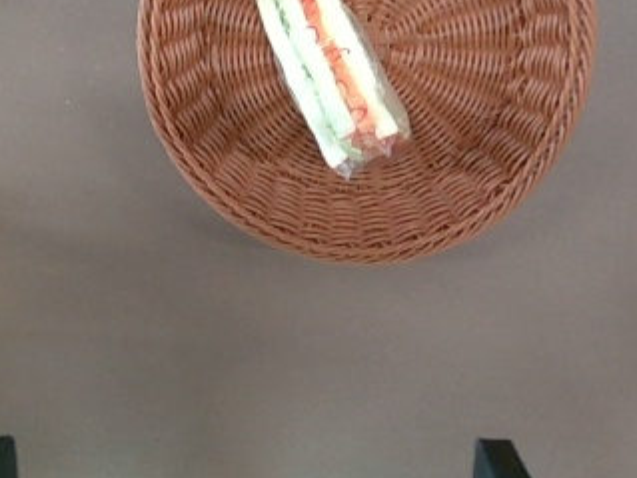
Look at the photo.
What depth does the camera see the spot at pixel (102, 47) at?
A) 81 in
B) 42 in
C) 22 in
C)

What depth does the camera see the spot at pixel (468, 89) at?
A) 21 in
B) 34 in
A)

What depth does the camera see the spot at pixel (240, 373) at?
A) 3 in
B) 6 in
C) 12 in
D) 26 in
D)

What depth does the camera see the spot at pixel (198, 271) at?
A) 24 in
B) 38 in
A)

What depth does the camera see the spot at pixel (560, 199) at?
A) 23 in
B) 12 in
A)

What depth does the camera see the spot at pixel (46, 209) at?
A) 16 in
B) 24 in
B)

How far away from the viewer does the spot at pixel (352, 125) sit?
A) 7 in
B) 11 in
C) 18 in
C)

